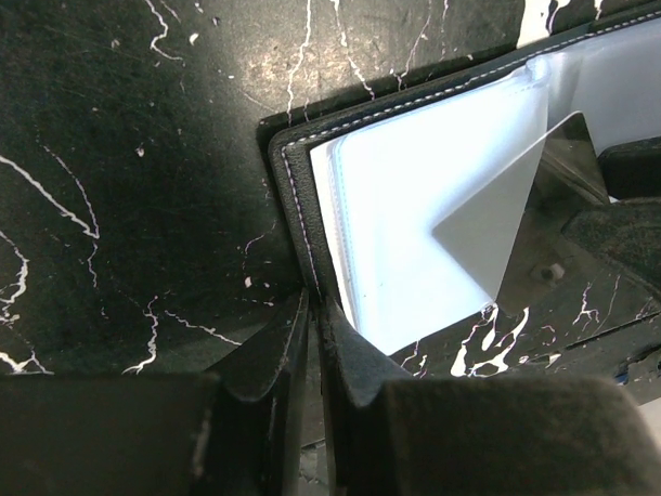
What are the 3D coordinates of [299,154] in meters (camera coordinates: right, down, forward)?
(-0.008, -0.025, 0.114)

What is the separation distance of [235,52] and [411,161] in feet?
0.189

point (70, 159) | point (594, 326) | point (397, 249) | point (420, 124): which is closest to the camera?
point (70, 159)

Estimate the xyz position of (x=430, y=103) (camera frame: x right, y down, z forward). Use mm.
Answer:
(28, -41, 120)

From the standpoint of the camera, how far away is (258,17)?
0.308 feet

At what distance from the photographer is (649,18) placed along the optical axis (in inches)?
5.16

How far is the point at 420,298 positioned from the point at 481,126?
0.065 meters

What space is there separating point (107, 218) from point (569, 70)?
138 mm

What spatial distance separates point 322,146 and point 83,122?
0.057 m

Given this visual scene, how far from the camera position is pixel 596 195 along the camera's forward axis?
0.493ft

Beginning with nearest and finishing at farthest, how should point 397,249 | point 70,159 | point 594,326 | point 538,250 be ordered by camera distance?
point 70,159 → point 397,249 → point 538,250 → point 594,326

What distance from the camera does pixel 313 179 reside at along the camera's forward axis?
0.120m

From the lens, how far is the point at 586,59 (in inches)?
5.06

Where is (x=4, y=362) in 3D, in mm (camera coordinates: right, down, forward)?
(-96, 34, 120)

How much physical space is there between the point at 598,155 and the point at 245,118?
4.87 inches

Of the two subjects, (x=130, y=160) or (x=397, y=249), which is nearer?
(x=130, y=160)

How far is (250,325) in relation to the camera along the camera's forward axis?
148 mm

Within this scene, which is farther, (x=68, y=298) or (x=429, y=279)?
(x=429, y=279)

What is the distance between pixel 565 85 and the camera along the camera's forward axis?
0.131 m

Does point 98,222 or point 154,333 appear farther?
point 154,333

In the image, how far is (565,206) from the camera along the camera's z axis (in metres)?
0.154

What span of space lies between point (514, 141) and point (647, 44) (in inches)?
1.97

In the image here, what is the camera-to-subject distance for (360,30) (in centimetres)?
10.4
